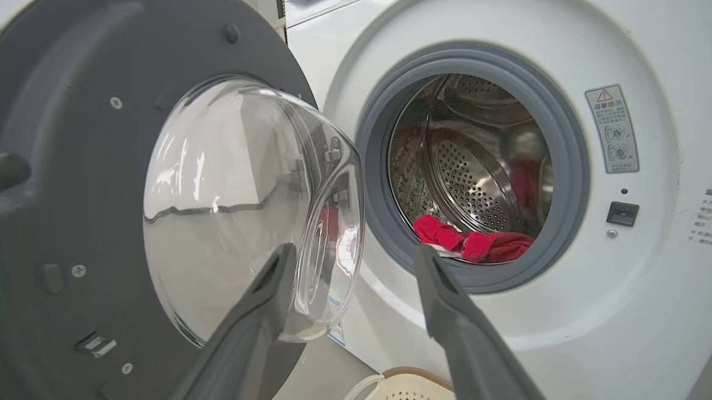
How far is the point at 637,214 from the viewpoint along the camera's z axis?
27.4cm

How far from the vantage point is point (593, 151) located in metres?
0.286

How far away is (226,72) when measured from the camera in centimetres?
24.7

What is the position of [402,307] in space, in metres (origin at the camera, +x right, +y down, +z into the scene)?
(0.080, 0.186, 0.515)

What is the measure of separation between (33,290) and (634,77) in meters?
0.434

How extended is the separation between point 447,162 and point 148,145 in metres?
0.692

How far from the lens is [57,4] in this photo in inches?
6.07

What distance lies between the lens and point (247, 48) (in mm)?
272

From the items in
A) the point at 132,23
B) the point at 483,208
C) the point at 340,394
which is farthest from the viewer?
the point at 483,208

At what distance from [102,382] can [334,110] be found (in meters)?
0.445

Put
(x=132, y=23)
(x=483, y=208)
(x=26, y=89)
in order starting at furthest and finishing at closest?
(x=483, y=208) > (x=132, y=23) > (x=26, y=89)

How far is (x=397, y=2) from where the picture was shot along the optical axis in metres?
0.362

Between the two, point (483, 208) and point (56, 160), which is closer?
point (56, 160)

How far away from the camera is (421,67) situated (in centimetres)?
37.8

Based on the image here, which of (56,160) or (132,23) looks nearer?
(56,160)

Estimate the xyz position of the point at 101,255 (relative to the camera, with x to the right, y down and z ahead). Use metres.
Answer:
(-0.148, 0.033, 0.164)

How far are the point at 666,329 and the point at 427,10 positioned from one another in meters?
0.406

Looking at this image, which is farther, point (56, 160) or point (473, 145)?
point (473, 145)

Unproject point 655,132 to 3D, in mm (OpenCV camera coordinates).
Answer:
(251, -57, 247)

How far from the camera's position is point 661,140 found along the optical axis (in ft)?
0.804

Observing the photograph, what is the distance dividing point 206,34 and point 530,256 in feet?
1.311

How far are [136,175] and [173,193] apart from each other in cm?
2.6

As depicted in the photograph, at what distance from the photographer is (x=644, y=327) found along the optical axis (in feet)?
0.909
